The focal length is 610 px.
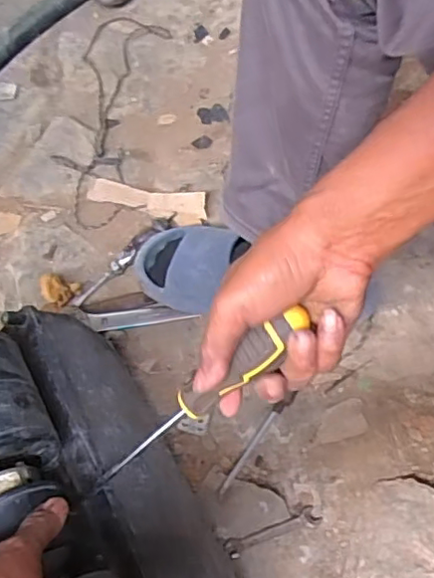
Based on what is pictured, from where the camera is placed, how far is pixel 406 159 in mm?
340

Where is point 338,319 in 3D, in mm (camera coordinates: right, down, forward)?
(73, 19, 371)

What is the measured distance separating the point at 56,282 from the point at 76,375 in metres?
0.229

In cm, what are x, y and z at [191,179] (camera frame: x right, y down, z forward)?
(-3.7, -15.6, 86.2)

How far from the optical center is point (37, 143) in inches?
34.73

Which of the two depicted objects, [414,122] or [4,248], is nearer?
[414,122]

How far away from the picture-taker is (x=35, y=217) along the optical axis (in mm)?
831

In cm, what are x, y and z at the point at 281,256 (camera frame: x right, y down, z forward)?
(3.7, -1.9, 35.6)

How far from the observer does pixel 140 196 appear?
0.838m

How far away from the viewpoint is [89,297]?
30.50 inches

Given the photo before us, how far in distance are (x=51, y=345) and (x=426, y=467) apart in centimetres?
42.7

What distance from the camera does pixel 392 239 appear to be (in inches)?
14.20

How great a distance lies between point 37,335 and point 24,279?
0.262 m

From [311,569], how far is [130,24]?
845 millimetres

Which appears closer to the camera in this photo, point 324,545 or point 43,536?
point 43,536

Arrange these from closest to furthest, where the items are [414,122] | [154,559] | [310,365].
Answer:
[414,122]
[310,365]
[154,559]

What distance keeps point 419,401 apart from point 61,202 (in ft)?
1.748

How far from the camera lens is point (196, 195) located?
2.709ft

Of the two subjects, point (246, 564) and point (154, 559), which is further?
point (246, 564)

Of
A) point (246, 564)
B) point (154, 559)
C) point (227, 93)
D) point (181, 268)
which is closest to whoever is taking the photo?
point (154, 559)

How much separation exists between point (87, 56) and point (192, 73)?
16.7cm

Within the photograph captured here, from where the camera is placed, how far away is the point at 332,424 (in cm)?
70.3

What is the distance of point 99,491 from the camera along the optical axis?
474 millimetres
